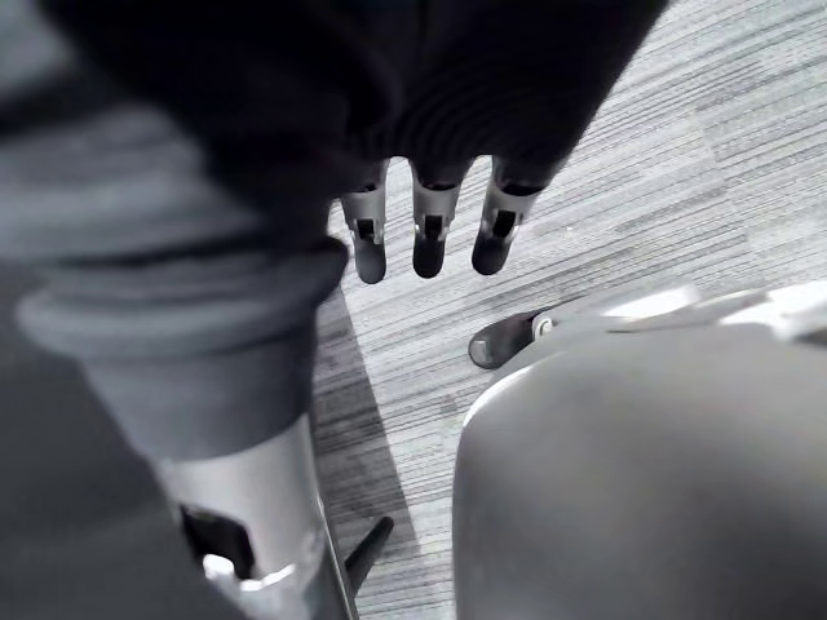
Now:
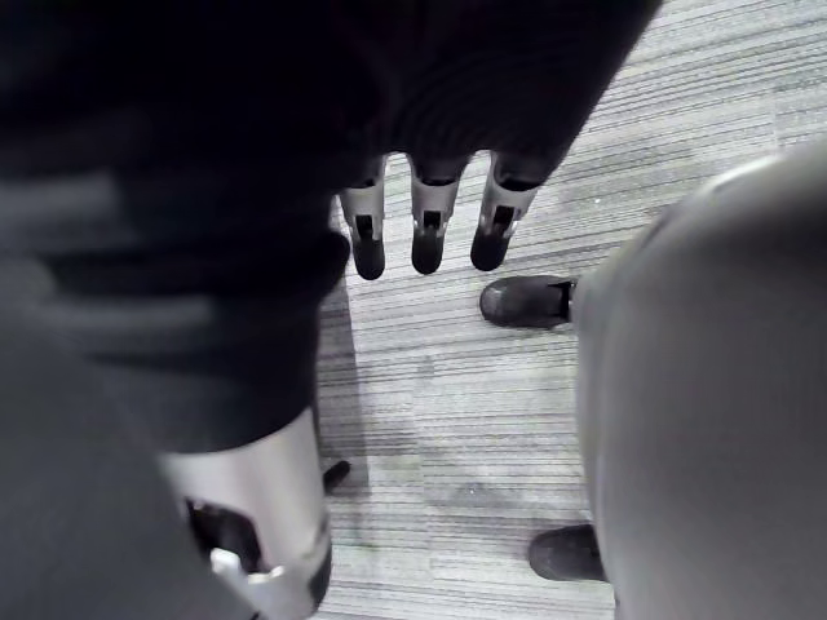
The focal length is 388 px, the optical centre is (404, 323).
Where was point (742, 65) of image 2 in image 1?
[663, 96]
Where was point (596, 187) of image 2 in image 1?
[565, 218]
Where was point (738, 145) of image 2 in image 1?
[678, 160]
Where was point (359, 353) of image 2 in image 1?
[382, 405]
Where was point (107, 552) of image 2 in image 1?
out of view
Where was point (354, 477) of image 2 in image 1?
[399, 531]
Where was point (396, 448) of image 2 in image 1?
[435, 493]
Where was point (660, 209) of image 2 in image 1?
[627, 225]
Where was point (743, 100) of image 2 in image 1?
[672, 123]
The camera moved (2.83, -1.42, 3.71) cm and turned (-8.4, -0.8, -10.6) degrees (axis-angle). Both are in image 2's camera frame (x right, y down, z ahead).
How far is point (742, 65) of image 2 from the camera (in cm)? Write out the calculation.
In image 1: (663, 96)
Lens distortion: small
Corrected for the turn = (663, 96) rotated by (8.4, 0.8, 10.6) degrees = (743, 70)
Parallax in y = 70 - 65 = 5 px, too small to triangulate
Depth by eye ≈ 44.3 cm
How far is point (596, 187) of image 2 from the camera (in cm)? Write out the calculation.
In image 1: (565, 218)
Lens distortion: small
Corrected for the turn = (565, 218) rotated by (8.4, 0.8, 10.6) degrees = (602, 188)
Parallax in x = 602 - 596 = 6 px, too small to triangulate
Depth by eye ≈ 49.5 cm
